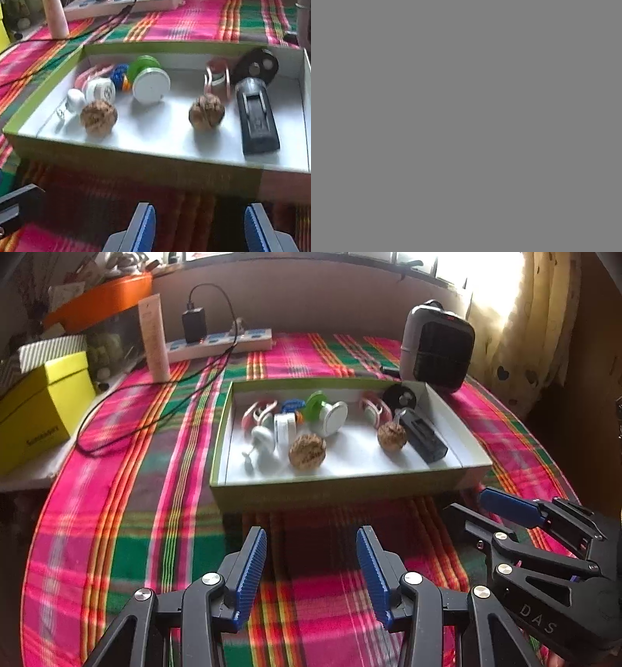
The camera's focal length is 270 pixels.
the green-and-white spool at pixel (149, 80) distance from lens: 0.229 m.
pixel (157, 16) camera range: 0.428 m.
measured distance the green-and-white spool at pixel (149, 80) to the shallow green-sided box at pixel (139, 163): 0.091 m.
